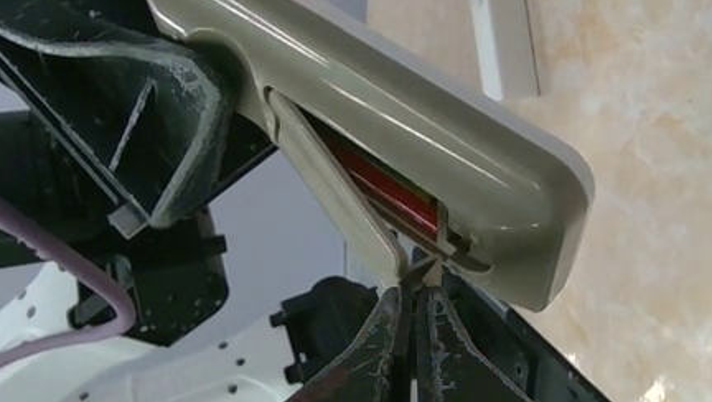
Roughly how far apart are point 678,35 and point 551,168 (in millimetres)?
246

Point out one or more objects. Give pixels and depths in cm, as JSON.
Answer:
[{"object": "flat dull-grey plastic remote control", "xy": [396, 102], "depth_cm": 14.2}, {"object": "ajar grey cover", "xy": [335, 196], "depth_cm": 16.0}, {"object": "red-orange cylindrical battery", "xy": [384, 190], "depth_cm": 15.5}]

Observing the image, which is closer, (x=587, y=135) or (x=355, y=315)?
(x=587, y=135)

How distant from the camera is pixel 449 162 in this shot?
138 millimetres

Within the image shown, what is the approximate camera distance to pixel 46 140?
315mm

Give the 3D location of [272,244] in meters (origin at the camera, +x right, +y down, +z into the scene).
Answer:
(-0.094, 0.051, 0.849)

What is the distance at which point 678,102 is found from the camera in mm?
338

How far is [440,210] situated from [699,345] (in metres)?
0.26

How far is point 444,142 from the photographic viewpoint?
0.450 feet

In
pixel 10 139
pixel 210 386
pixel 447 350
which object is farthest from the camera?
pixel 210 386

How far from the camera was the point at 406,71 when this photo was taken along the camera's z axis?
0.14 m

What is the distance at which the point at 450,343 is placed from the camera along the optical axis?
106 mm

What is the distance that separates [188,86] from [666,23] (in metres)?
0.26

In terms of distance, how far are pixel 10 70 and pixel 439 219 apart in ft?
0.57

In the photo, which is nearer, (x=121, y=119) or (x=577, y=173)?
(x=577, y=173)

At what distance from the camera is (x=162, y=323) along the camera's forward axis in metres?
0.38

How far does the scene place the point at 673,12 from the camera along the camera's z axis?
13.16 inches

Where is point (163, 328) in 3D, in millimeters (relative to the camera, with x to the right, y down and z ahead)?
(-98, 67, 384)
